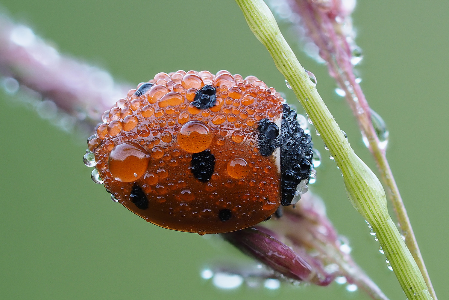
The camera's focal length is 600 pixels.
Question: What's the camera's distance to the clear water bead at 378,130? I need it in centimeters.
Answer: 2.0 cm

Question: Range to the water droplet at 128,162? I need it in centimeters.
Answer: 1.9 cm

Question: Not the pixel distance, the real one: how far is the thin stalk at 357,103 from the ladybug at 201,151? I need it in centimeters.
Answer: 0.5 cm

